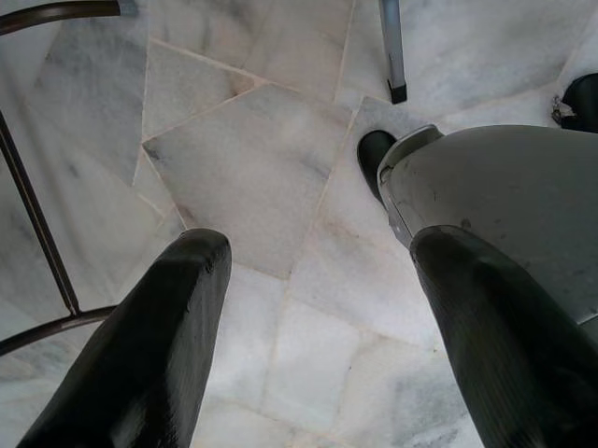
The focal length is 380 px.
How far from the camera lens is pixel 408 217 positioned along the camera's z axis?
0.566ft

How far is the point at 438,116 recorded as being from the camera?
1.839 feet

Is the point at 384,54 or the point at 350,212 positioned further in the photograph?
the point at 350,212

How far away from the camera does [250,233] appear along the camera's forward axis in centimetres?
64.7

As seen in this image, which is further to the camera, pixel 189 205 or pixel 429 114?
pixel 189 205

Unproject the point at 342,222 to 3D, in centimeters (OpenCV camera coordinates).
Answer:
(6.6, -0.4, 62.0)

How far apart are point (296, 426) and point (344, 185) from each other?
1.560ft

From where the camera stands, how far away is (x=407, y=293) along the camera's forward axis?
63.4cm

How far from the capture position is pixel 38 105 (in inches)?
25.19

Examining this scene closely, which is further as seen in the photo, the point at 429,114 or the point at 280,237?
the point at 280,237

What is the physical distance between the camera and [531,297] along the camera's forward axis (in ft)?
0.212

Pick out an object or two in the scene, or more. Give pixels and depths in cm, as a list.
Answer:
- marble floor (252, 168): 61.9 cm

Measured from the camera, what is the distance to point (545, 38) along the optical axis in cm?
52.1

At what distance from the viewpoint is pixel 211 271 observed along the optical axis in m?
0.082

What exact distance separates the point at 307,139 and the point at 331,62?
0.118 m

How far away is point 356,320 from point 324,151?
293mm

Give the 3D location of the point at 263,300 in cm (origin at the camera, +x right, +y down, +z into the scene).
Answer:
(-6.7, 13.3, 67.3)

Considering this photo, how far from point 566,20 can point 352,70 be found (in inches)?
11.52
